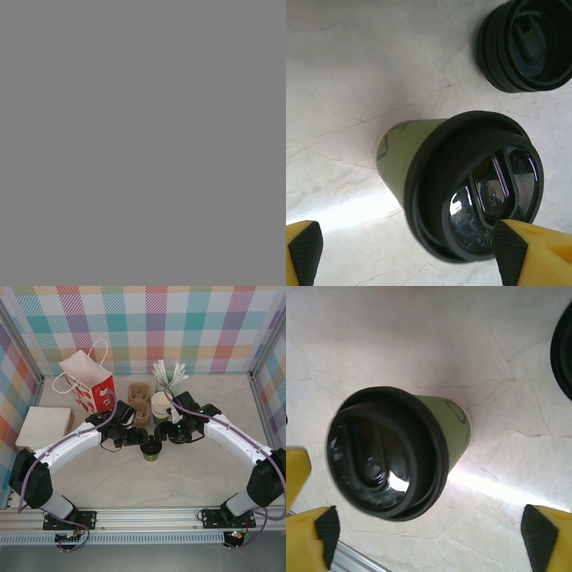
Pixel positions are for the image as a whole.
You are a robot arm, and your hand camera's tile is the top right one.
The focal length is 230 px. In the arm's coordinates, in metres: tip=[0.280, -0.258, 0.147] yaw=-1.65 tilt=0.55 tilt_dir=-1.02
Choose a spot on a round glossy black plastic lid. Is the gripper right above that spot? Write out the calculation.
Round glossy black plastic lid: pixel (480, 190)
Going straight down, the gripper lands at: (342, 165)
Gap right in the image ~ 0.044 m
Gap up in the image ~ 0.009 m (measured parallel to the ground, though from here the point appears below the landing spot)
Image right, in the arm's axes = (cos(yaw), sin(yaw)) = (cos(-1.65), sin(-1.65)) = (-0.079, -0.997)
Image up, in the arm's axes = (-sin(yaw), cos(yaw)) = (0.997, -0.079)
Move = gap right * image right + gap up * image up = 0.044 * (-0.079, -0.997) + 0.009 * (0.997, -0.079) = (0.005, -0.045) m
New position = tip + move = (0.280, -0.258) + (0.005, -0.045) = (0.285, -0.303) m
Length of the move = sqrt(0.005**2 + (-0.045)**2) = 0.045 m
Lined up (within 0.02 m)? 0.045 >= 0.02, so no
